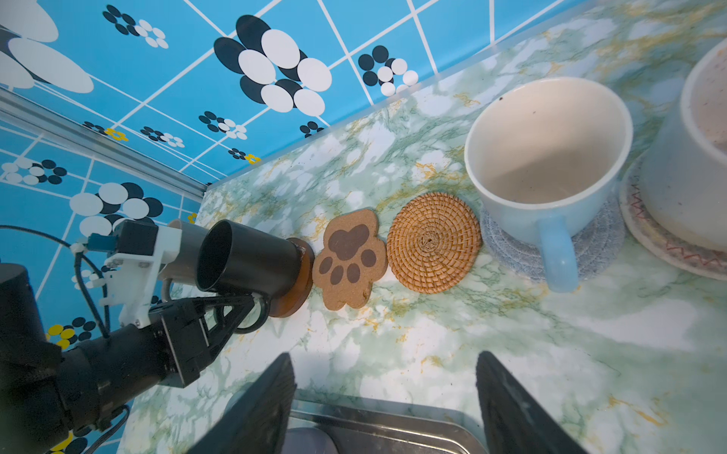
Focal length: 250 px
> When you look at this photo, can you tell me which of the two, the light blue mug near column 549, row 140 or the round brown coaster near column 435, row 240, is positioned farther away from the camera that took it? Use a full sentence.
Out of the light blue mug near column 549, row 140 and the round brown coaster near column 435, row 240, the one further from the camera is the round brown coaster.
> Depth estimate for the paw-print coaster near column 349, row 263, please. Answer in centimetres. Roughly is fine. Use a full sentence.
Along the camera's viewing axis, the paw-print coaster near column 349, row 263 is 32 centimetres out.
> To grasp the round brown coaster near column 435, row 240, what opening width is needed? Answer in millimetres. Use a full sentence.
The width across the round brown coaster near column 435, row 240 works out to 102 millimetres.
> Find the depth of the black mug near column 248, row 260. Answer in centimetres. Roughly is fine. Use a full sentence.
The black mug near column 248, row 260 sits 30 centimetres from the camera.
